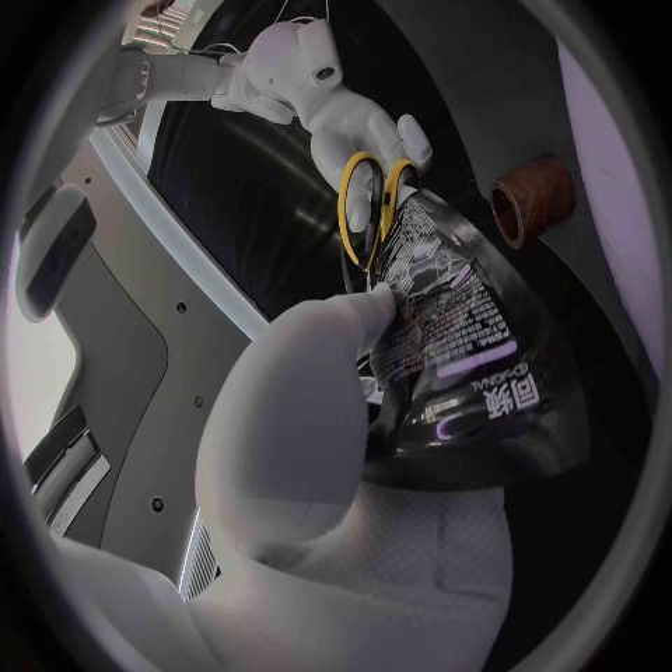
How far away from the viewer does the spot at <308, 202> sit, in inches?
roughly 40.1in
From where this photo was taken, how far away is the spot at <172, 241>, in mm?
roughly 1058mm
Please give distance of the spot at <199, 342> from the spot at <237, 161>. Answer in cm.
roughly 98.5cm
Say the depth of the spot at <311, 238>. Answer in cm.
roughly 114.9cm
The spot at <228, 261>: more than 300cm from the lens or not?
no
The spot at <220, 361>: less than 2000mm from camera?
yes
